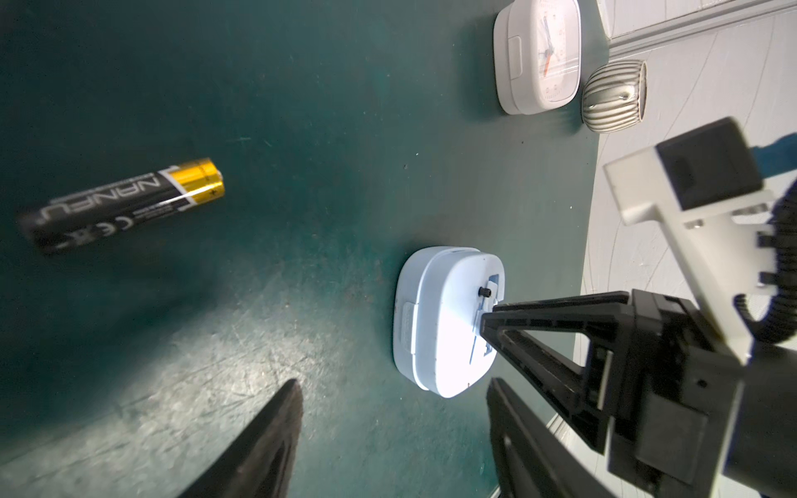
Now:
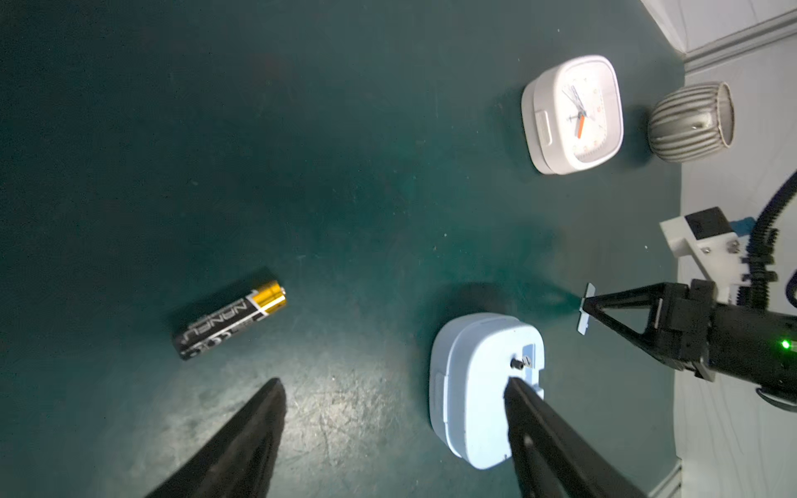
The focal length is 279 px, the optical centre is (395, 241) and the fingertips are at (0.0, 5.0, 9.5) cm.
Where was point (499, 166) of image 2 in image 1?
[467, 95]
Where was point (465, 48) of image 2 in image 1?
out of view
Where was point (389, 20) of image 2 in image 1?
out of view
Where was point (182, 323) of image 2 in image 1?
[37, 196]
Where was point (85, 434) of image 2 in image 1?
out of view
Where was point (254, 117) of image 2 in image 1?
out of view
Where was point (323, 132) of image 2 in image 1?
out of view
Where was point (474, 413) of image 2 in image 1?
[444, 342]
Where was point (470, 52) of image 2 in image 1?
out of view
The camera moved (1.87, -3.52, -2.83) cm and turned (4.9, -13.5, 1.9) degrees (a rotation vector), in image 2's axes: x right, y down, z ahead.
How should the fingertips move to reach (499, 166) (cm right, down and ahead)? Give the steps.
Same point in image 1: (467, 95)
Lens distortion: small
Without the rotation = (467, 95) rotated by (-4.9, 13.5, -1.9) degrees = (533, 109)
Parallax in y = 109 - 166 = -57 px
Pixels from centre = 109 - 241 = -132 px
Depth = (focal length · move down - pixels from centre · move ahead) / parallax = (279 · (-3.52) - (-132) · (-2.83)) / (-57) = (-982.08 - 373.56) / (-57) = -1355.64 / (-57) = 23.8 cm
Right of the camera ≈ 9.0 cm
Down from the camera ≈ -6.0 cm
From the fingertips = (right, down, depth) - fingertips = (9.0, -6.0, 23.8) - (0.0, 5.0, 9.5) = (9.0, -11.0, 14.3) cm
Is that point where the fingertips would close? no
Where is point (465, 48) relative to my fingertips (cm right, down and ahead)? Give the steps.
Same point in image 1: out of view, so can't triangulate
Depth by eye ≈ 22.2 cm
Right of the camera ≈ 5.6 cm
Down from the camera ≈ -14.4 cm
From the fingertips = (right, down, depth) - fingertips = (5.6, -14.4, 22.2) - (0.0, 5.0, 9.5) = (5.6, -19.4, 12.7) cm
Is that point where the fingertips would close? no
